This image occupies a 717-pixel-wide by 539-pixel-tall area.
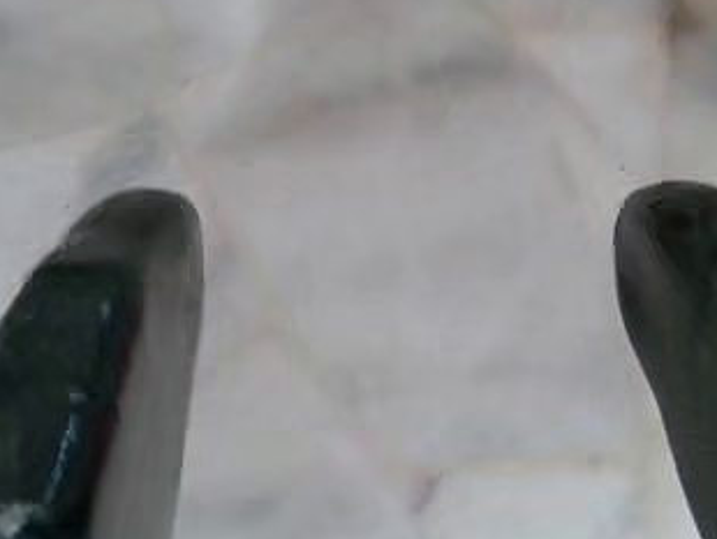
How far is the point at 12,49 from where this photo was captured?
930 mm

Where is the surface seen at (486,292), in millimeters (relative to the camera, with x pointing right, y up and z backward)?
(105, -18, -792)

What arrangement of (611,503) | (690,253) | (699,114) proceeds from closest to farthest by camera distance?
1. (690,253)
2. (611,503)
3. (699,114)

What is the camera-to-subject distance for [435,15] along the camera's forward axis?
35.08 inches

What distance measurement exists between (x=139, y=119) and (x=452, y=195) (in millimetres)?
304

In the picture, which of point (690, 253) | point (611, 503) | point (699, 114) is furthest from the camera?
point (699, 114)

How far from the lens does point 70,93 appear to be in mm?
903

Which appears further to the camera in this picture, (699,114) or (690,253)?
(699,114)

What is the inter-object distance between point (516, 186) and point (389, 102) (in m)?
0.139

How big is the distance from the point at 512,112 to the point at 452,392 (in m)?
0.265

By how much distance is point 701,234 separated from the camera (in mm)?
82

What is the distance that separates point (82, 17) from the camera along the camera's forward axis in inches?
36.76

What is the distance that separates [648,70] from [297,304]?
38.1 centimetres

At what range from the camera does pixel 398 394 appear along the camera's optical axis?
0.759 metres

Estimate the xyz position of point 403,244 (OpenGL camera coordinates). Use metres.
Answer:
(0.037, 0.023, -0.816)

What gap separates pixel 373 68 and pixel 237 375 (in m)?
0.314

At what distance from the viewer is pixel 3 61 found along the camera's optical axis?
927mm

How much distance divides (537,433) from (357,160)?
0.285 meters

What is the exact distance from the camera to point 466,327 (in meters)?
0.780

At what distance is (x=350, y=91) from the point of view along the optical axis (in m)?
0.872

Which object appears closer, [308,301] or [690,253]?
[690,253]

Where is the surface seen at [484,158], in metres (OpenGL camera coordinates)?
(0.110, 0.099, -0.841)

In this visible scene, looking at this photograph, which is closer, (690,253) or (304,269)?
(690,253)
